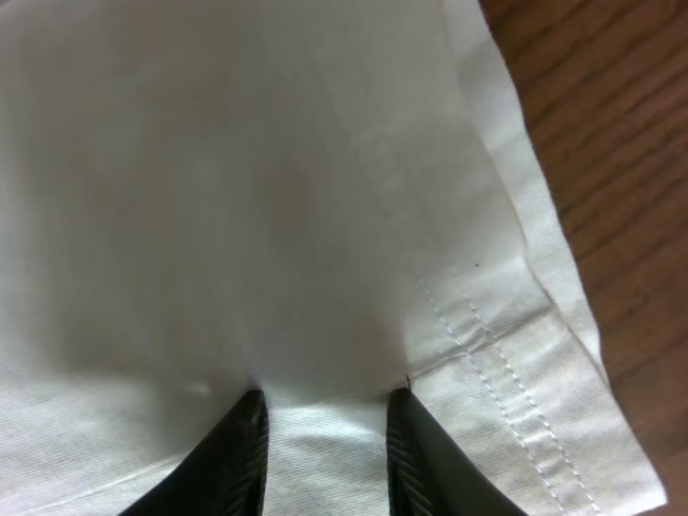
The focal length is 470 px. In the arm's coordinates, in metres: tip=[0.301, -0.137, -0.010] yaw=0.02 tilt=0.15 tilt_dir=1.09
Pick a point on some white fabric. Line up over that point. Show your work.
White fabric: pixel (195, 212)
Spot straight below the gripper: (325, 419)
Offset right in the picture ≈ -0.024 m
Offset up in the picture ≈ 0.043 m
Picture right, in the arm's axes = (cos(yaw), sin(yaw)) = (cos(0.02), sin(0.02)) = (1.000, 0.020)
Picture up, in the arm's axes = (-sin(yaw), cos(yaw)) = (-0.020, 1.000)
Move = offset right × picture right + offset up × picture up = -0.024 × (1.000, 0.020) + 0.043 × (-0.020, 1.000) = (-0.025, 0.043) m
Goal = tip + move = (0.301, -0.137) + (-0.025, 0.043) = (0.276, -0.094) m
Distance to move = √((-0.025)² + 0.043²) = 0.050 m
Already lined up (within 0.02 m)? 0.050 ≥ 0.02, so no
